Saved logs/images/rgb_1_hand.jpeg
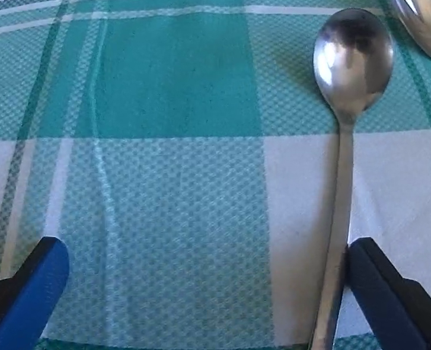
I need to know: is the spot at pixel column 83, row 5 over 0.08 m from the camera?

yes

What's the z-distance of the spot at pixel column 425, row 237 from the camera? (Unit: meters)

0.117 m

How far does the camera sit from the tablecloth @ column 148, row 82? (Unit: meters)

0.146 m

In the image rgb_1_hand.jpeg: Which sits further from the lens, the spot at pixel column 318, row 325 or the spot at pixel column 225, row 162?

the spot at pixel column 225, row 162

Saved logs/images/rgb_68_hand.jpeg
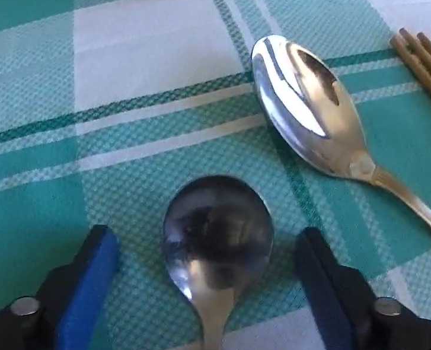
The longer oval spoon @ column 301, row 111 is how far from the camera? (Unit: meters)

0.127 m

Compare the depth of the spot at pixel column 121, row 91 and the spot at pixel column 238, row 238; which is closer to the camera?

the spot at pixel column 238, row 238

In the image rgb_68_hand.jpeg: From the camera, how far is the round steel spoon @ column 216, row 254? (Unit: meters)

0.106 m

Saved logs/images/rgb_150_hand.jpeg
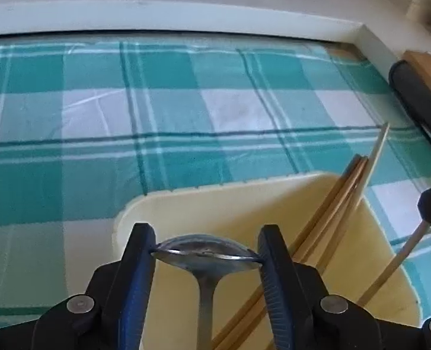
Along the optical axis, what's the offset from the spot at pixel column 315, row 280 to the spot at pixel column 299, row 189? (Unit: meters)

0.135 m

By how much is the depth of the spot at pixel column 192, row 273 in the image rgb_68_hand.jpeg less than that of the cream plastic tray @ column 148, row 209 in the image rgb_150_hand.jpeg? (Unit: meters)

0.083 m

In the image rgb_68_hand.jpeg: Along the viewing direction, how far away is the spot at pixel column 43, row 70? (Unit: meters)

0.154 m

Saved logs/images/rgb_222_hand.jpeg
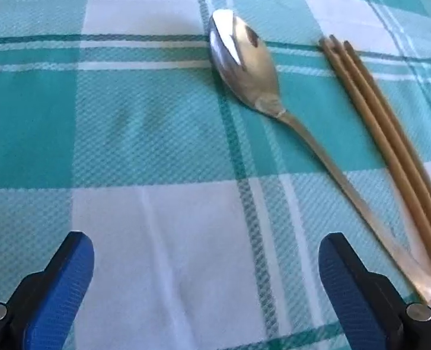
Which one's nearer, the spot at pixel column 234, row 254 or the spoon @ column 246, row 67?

the spot at pixel column 234, row 254

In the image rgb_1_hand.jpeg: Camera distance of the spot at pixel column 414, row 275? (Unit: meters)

0.111 m

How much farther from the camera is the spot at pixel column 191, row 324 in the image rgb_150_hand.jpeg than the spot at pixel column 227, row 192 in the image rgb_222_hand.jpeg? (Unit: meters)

0.102 m

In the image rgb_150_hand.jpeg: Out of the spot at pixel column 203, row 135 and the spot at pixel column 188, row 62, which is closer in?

the spot at pixel column 203, row 135

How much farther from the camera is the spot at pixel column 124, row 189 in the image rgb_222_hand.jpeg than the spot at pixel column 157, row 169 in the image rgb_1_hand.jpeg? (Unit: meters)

0.029 m

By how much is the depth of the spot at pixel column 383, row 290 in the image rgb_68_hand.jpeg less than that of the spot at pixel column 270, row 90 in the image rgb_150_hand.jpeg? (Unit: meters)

0.368 m

